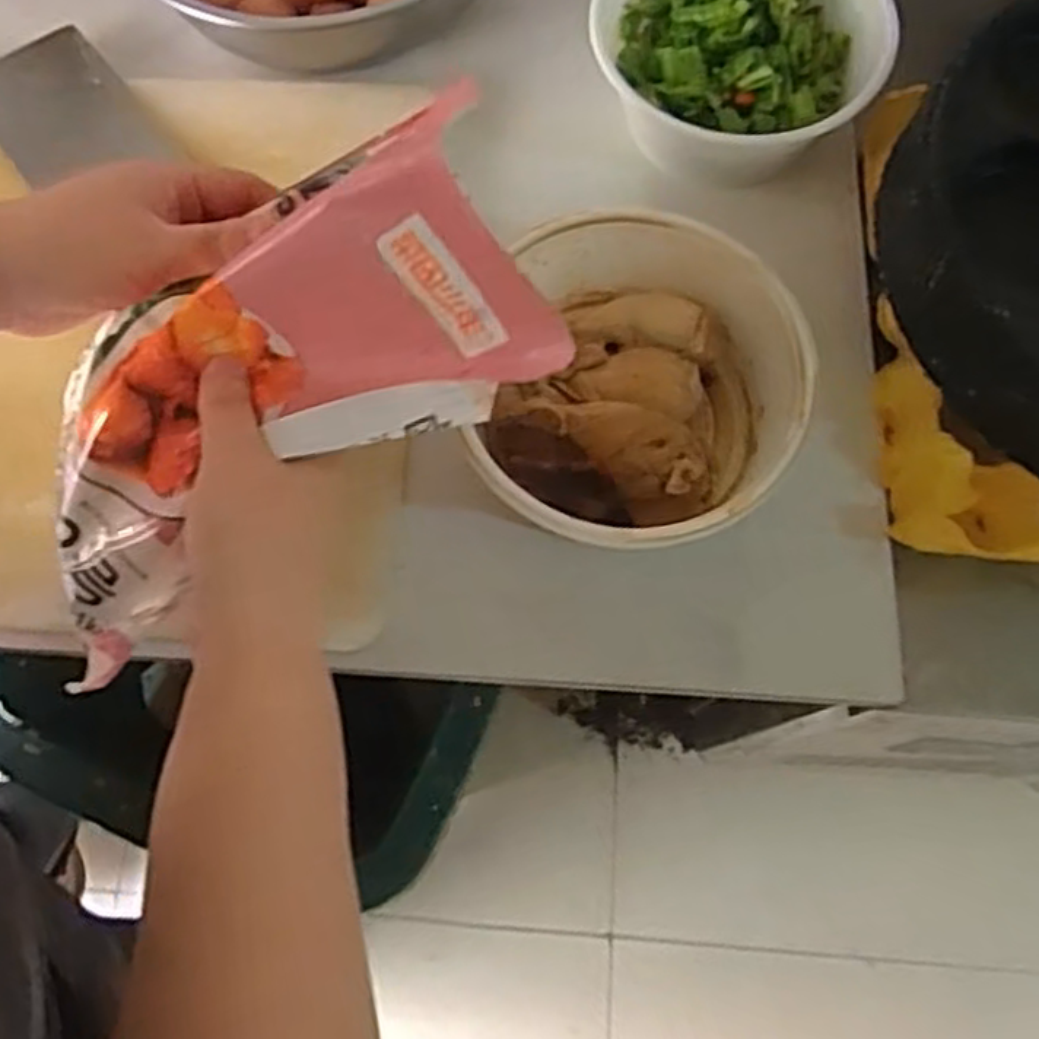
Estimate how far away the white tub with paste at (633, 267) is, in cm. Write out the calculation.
Opposite edges: (463, 429), (807, 429)
True size ≈ 17.8 cm
Apparent size = 807 − 463 = 344 px
Focal length ≈ 990 px
Distance = focal length × true size ÷ apparent size = 990 × 17.8 ÷ 344 = 51.2 cm
